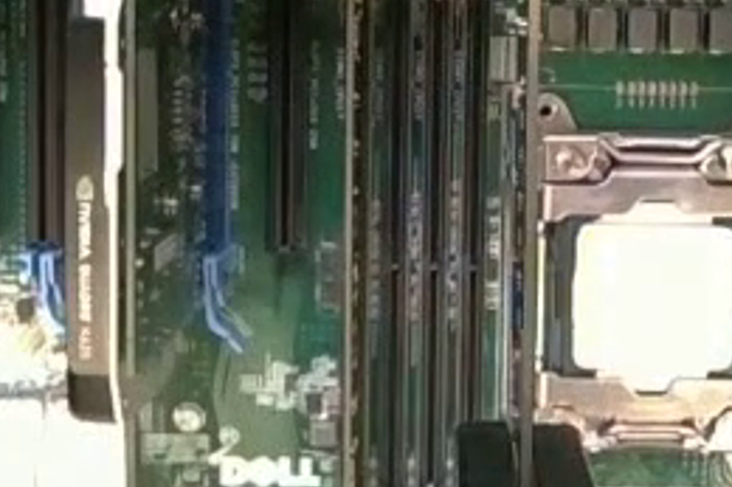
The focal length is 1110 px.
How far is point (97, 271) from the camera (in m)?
0.220
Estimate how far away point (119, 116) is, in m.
0.219
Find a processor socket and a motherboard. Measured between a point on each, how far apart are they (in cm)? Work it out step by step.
Processor socket: pixel (671, 344), depth ≈ 28.6 cm
Motherboard: pixel (263, 111), depth ≈ 28.9 cm
Offset in the image plane ≈ 12.2 cm
Depth offset = 28.9 - 28.6 = 0.3 cm
Total distance = sqrt(offset in the image plane^2 + depth offset^2) = sqrt(12.2^2 + 0.3^2) = 12.2 cm
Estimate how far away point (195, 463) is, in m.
0.293
